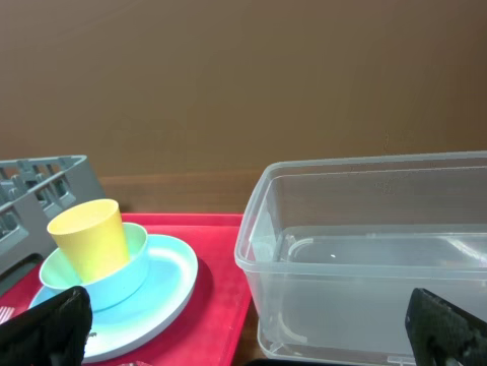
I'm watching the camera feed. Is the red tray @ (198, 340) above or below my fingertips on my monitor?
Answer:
Below
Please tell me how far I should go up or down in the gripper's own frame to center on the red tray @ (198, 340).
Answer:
18.6cm down
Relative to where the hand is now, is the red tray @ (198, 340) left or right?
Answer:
Left
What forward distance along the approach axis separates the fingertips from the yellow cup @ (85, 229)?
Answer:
~20.9cm
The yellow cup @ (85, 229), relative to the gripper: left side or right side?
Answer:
Left
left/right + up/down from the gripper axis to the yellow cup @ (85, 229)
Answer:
16.6cm left, 11.0cm down
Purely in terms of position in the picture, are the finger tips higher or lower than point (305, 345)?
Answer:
Higher
